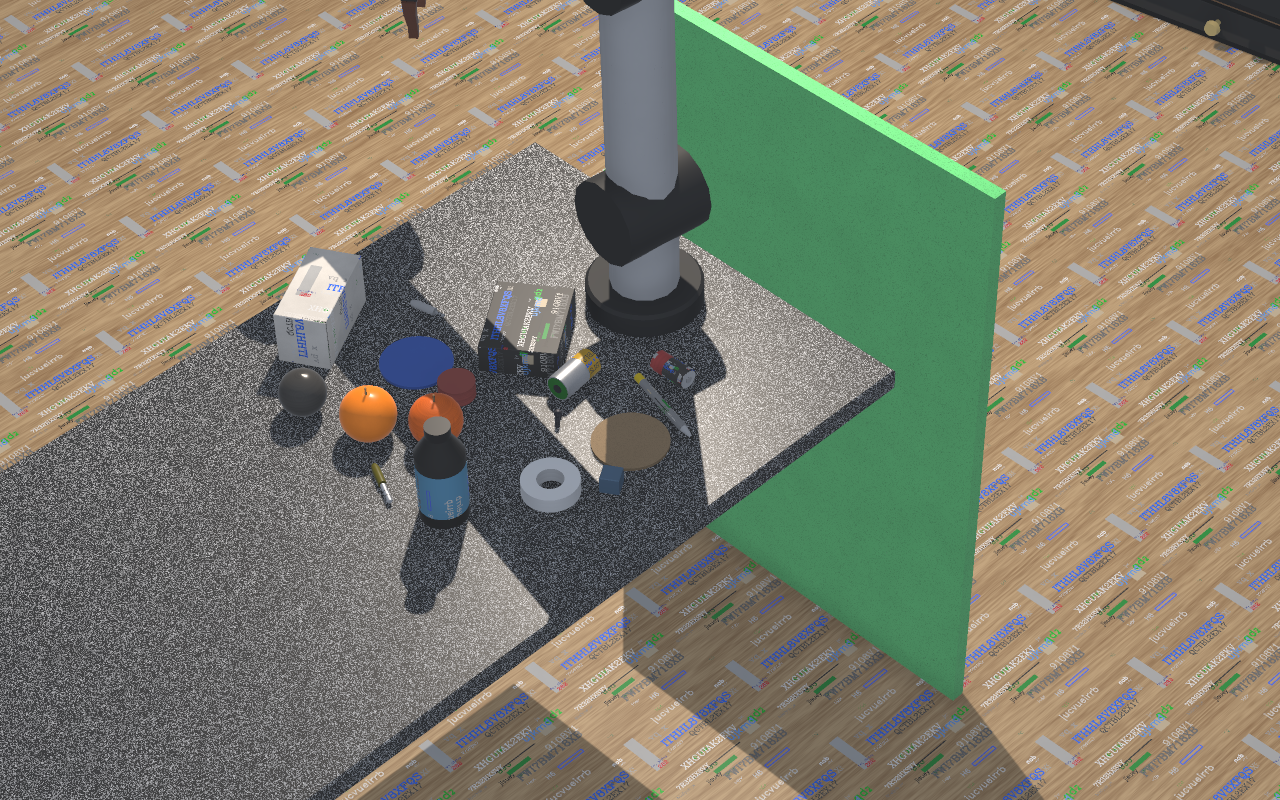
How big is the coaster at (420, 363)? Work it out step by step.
Actual span ≈ 8.7 cm
Endpoints: (379, 363), (453, 363)
Span in the image = 453 - 379 = 74 px
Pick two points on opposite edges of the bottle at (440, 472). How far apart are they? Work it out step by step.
Actual span ≈ 5.7 cm
Endpoints: (415, 475), (466, 470)
Span in the image = √((466 - 415)² + (475 - 470)²) = 51 px
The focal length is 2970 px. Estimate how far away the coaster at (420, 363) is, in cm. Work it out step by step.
Distance = focal length · actual span / span in the image = 2970 · 8.7 / 74 = 349.2 cm
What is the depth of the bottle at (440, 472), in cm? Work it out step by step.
Distance = focal length · actual span / span in the image = 2970 · 5.7 / 51 = 331.9 cm
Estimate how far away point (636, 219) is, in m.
3.41
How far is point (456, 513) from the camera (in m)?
3.29
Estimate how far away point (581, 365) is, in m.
3.45
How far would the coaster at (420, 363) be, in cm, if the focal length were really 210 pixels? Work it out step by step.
Distance = focal length · actual span / span in the image = 210 · 8.7 / 74 = 24.7 cm
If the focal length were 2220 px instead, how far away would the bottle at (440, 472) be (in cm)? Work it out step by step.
Distance = focal length · actual span / span in the image = 2220 · 5.7 / 51 = 248.1 cm
